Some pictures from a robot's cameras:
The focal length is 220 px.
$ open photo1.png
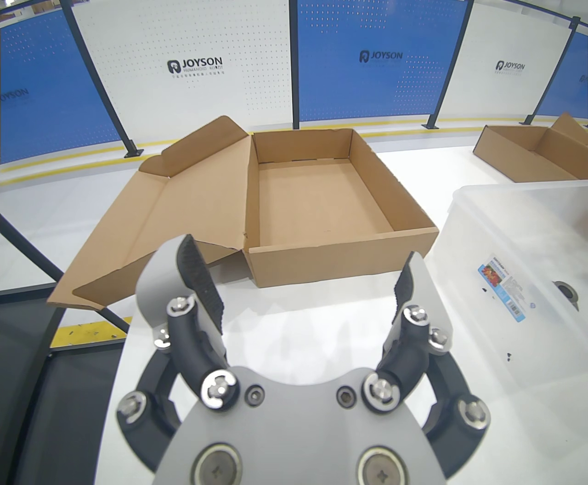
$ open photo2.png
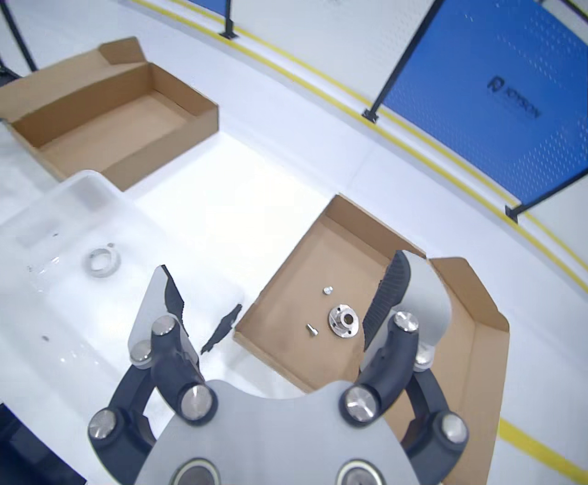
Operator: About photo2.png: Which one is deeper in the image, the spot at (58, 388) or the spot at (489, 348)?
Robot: The spot at (489, 348).
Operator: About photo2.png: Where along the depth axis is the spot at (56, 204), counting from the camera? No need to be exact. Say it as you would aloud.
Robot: Thirty centimetres.
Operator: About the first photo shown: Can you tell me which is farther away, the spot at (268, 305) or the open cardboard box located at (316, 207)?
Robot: The open cardboard box located at (316, 207).
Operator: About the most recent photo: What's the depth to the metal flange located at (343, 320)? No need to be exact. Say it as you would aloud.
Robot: Thirty-seven centimetres.
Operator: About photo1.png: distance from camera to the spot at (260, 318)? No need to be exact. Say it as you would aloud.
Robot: Twenty-five centimetres.
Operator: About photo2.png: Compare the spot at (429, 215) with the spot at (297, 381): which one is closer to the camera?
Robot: The spot at (297, 381).
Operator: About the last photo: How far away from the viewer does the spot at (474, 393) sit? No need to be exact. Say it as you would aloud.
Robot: Thirty-seven centimetres.
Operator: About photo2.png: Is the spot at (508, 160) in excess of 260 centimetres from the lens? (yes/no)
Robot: No.
